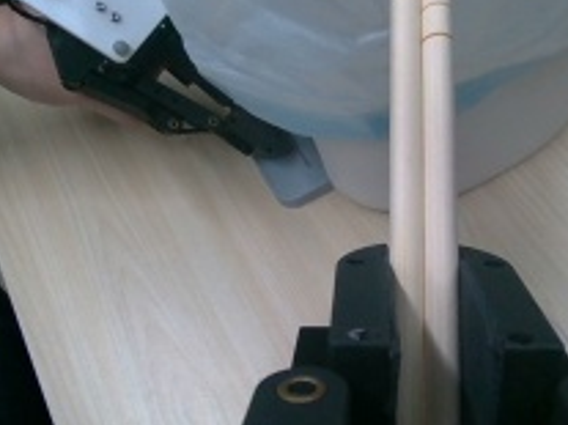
the chopsticks at pixel (423, 127) z-depth: 11.8 centimetres.
the spot at (234, 344) z-depth: 33.7 centimetres.
the spot at (231, 412) z-depth: 31.7 centimetres.
the spot at (116, 420) z-depth: 32.9 centimetres.
the spot at (566, 228) z-depth: 32.5 centimetres.
